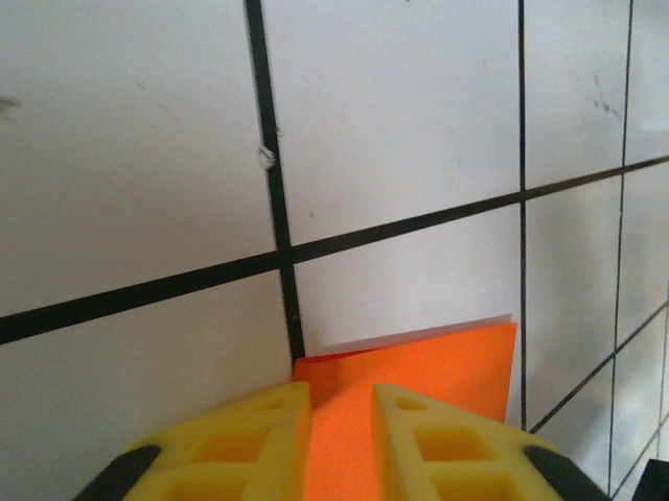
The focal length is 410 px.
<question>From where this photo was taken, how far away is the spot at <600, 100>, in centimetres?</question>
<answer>18.0 cm</answer>
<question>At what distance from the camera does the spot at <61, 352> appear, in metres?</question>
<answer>0.064 m</answer>
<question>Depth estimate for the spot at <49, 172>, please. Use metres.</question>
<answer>0.061 m</answer>
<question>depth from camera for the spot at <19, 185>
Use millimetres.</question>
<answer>59 mm</answer>
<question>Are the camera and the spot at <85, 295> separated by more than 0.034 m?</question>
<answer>Yes</answer>
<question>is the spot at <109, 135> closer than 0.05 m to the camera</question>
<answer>No</answer>
